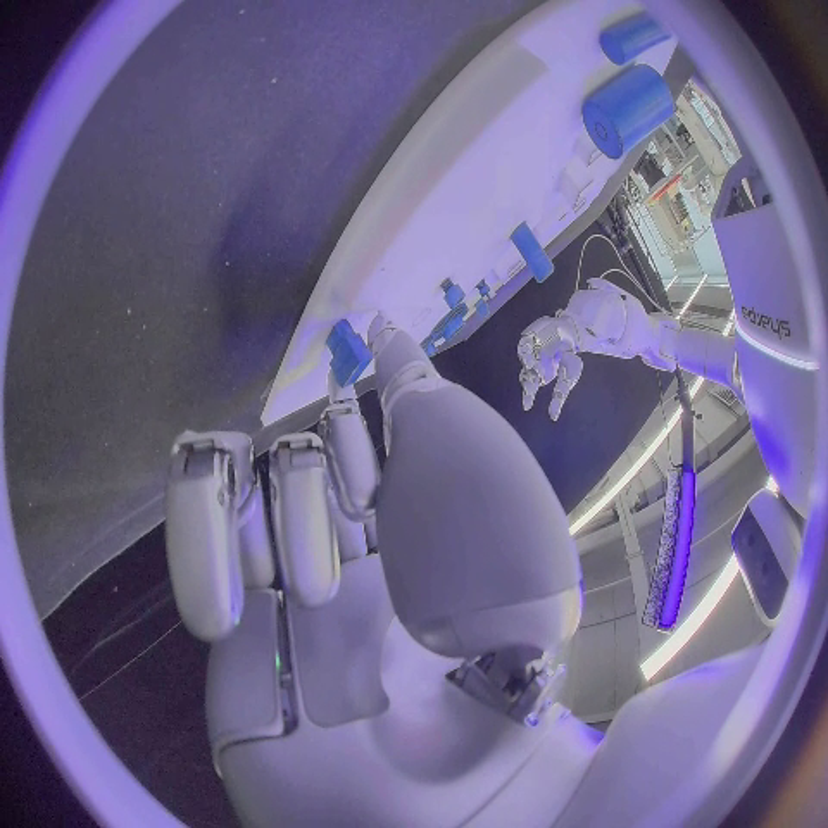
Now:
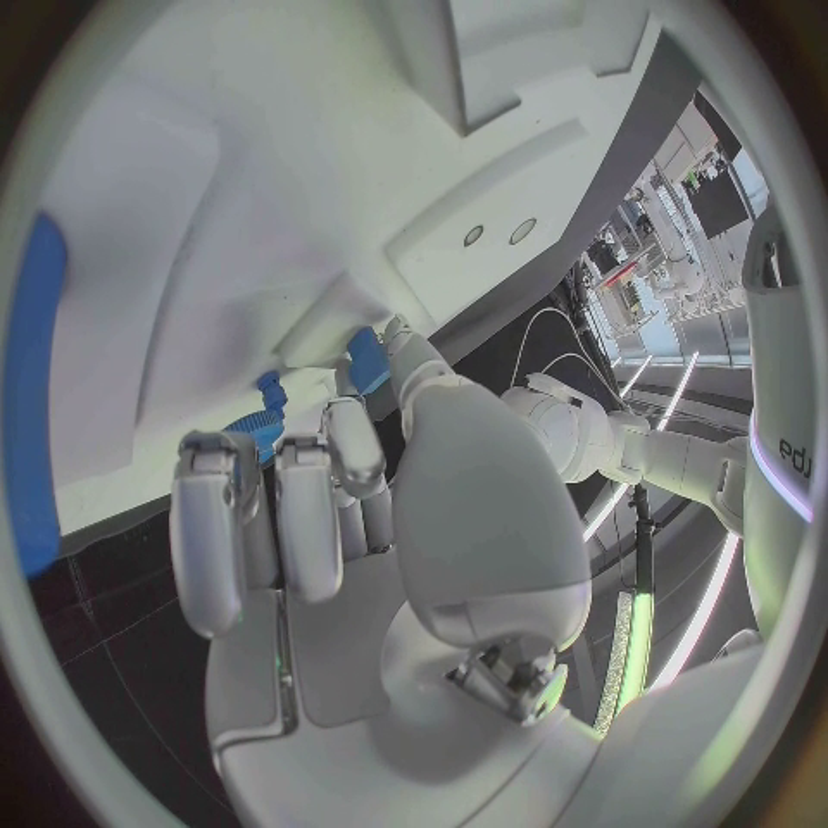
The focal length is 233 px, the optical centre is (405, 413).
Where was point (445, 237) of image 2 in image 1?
[554, 219]
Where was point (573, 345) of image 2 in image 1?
[621, 262]
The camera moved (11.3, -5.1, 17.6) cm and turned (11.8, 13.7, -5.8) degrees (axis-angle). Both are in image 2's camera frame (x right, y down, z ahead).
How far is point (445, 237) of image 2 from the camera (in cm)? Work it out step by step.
Same point in image 1: (554, 219)
Lens distortion: too large to triangulate
Estimated depth ~ 9.6 cm
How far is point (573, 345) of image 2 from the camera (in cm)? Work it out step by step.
Same point in image 1: (621, 262)
Lens distortion: too large to triangulate
Estimated depth ~ 61.1 cm
